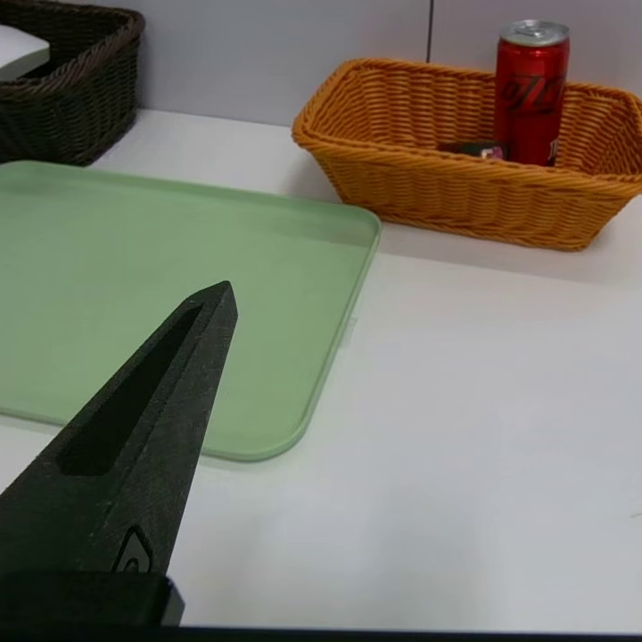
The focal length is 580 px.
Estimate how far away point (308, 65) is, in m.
0.60
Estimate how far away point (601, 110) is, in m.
0.56
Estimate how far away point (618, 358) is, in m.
0.41
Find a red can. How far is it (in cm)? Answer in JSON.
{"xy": [533, 38], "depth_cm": 43.4}
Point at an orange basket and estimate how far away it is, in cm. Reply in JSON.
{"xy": [390, 108], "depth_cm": 59.6}
